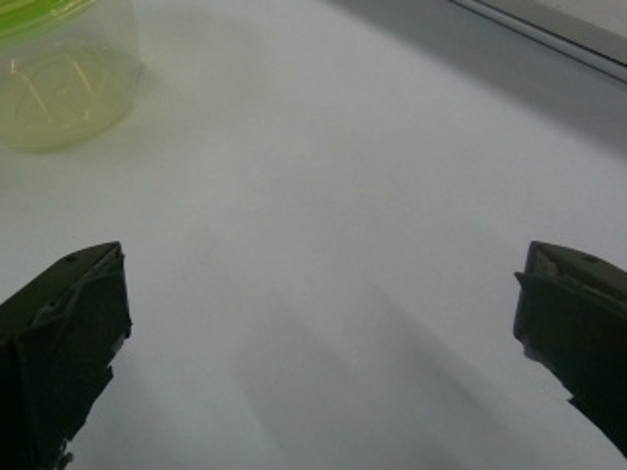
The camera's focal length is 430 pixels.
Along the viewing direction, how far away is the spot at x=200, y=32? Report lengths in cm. Approx. 21.2 cm
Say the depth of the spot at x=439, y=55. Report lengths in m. Approx. 0.201 m
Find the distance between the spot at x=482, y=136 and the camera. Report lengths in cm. Approx. 17.5 cm
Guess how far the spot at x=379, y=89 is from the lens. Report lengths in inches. Approx. 7.5 in
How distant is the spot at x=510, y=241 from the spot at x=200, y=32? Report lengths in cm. Approx. 17.4 cm
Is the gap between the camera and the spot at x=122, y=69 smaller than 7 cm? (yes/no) No
